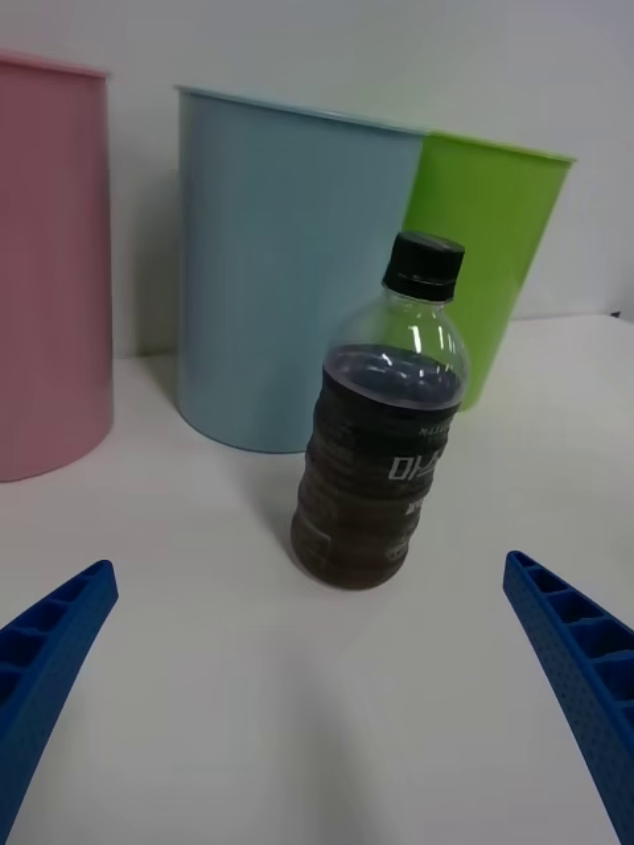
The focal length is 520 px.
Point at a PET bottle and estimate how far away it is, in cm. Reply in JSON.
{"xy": [382, 435], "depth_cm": 22.8}
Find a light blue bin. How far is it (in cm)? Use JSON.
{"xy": [291, 264], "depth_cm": 31.1}
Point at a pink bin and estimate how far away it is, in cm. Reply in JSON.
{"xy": [46, 264], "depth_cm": 26.8}
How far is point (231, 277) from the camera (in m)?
0.320
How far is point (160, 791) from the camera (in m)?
0.186
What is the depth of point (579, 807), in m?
0.202
